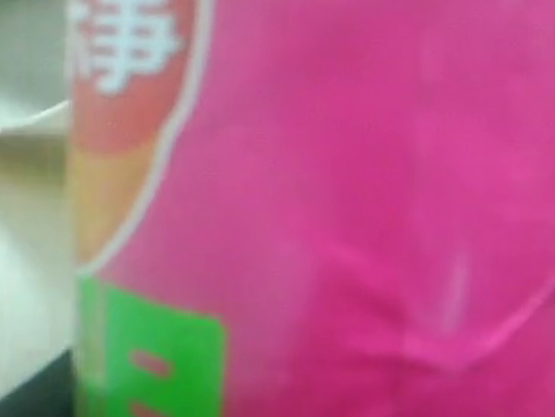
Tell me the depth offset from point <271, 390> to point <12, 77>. 0.299 m
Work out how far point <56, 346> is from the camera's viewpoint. 0.228 m
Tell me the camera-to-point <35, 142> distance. 0.231 m
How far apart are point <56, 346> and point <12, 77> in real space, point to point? 0.184 m
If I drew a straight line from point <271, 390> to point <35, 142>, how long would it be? 0.181 m
